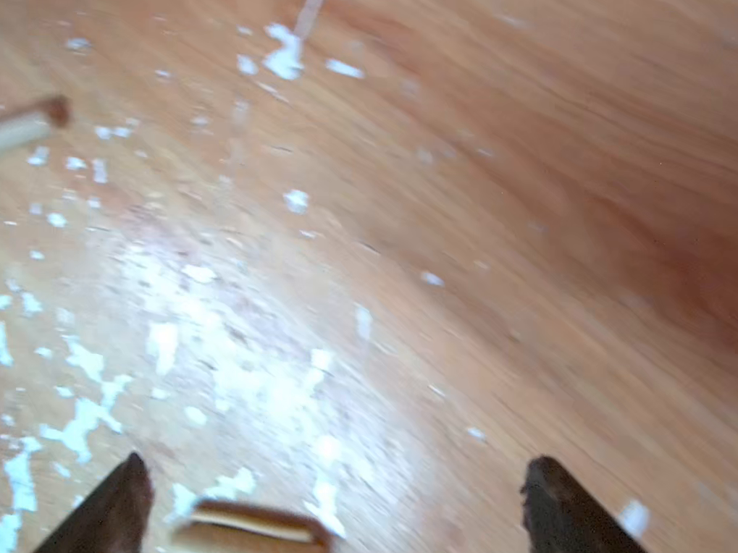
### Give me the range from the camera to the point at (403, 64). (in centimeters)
approximately 14.6 cm

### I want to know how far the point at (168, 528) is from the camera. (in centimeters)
approximately 19.6 cm

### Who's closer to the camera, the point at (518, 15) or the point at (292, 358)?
the point at (518, 15)

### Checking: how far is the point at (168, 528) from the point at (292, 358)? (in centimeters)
approximately 8.5 cm

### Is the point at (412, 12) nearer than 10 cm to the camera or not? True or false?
false

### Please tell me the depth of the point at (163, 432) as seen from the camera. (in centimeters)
approximately 18.9 cm

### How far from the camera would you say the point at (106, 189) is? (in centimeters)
approximately 17.5 cm

